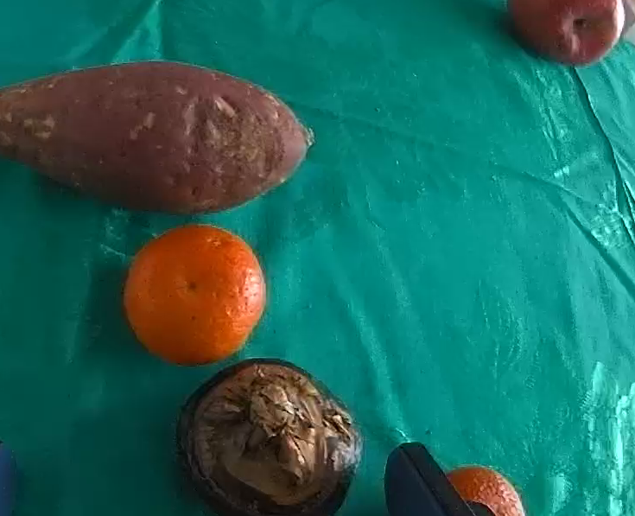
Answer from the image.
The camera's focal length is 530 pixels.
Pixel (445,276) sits 176 mm from the camera.
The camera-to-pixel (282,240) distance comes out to 159 mm.
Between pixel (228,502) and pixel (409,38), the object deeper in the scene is pixel (409,38).
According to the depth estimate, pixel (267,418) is 105 mm from the camera.
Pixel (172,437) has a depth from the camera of 123 mm.
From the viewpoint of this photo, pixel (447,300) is 173 mm away.
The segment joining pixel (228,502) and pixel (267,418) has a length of 21 mm.
